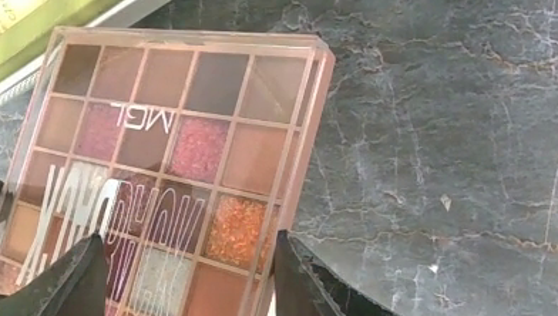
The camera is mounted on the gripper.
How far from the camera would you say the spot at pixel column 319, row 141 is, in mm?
About 248 millimeters.
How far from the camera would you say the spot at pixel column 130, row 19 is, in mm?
About 216 millimeters.
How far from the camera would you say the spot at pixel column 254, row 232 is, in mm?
About 153 millimeters.
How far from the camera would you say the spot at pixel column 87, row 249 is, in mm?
About 127 millimeters.
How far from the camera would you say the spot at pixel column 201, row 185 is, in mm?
About 163 millimeters.
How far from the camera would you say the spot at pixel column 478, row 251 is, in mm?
About 226 millimeters.
